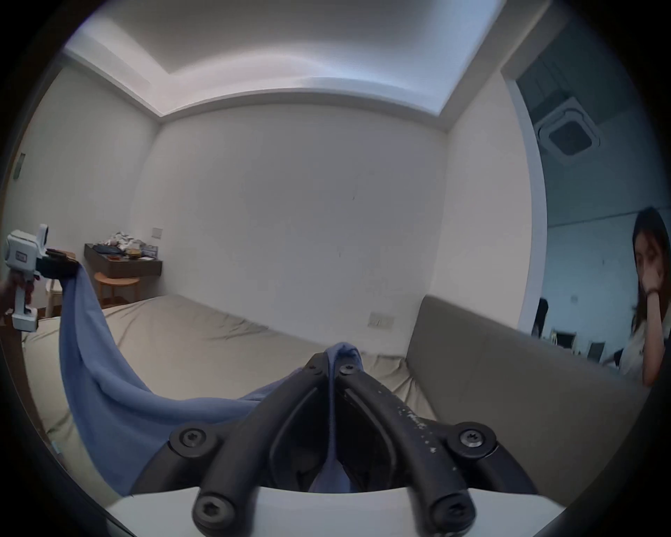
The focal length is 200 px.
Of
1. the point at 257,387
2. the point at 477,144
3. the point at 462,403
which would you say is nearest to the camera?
the point at 462,403

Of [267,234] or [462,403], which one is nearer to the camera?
[462,403]

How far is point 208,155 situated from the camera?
1350 millimetres

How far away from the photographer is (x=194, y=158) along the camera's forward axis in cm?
135.6

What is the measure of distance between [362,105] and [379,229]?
1043 mm

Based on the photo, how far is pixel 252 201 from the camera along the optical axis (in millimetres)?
1346

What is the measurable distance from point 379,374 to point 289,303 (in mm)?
760

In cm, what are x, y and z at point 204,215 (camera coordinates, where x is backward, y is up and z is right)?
(-136.6, 43.9, -107.1)

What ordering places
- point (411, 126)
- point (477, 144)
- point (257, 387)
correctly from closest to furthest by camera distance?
point (257, 387) → point (477, 144) → point (411, 126)

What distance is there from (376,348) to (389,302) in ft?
1.144

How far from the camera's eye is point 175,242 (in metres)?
1.389

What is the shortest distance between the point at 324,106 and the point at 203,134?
1.184m

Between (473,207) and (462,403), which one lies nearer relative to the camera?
(462,403)

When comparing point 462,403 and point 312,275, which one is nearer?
point 462,403

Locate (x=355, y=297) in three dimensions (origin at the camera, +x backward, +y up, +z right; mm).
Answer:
(-1334, -194, 134)

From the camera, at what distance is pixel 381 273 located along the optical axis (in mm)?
1321

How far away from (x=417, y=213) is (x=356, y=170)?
0.530 m

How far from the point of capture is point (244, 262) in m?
1.362

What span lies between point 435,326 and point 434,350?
14.1 cm

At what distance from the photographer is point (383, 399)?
0.211 ft

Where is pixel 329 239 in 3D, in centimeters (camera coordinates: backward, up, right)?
(-133.0, 20.1, -3.9)

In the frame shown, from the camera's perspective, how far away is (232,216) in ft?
4.448

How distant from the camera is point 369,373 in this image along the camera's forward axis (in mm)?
1086
